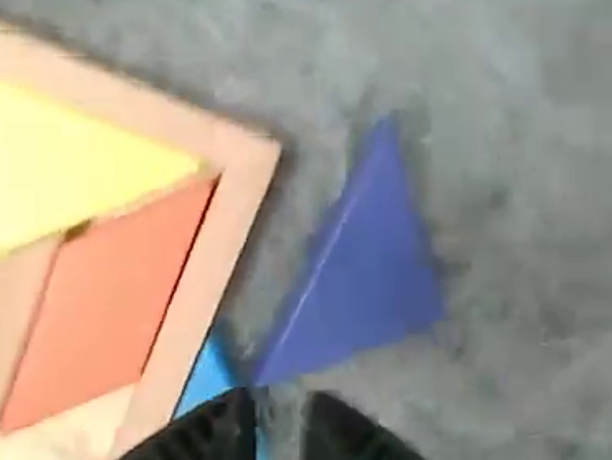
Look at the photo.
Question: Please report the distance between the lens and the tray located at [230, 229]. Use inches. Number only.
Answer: 6.6

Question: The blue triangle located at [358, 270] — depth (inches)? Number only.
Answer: 6.9

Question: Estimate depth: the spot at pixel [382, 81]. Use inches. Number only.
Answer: 6.8

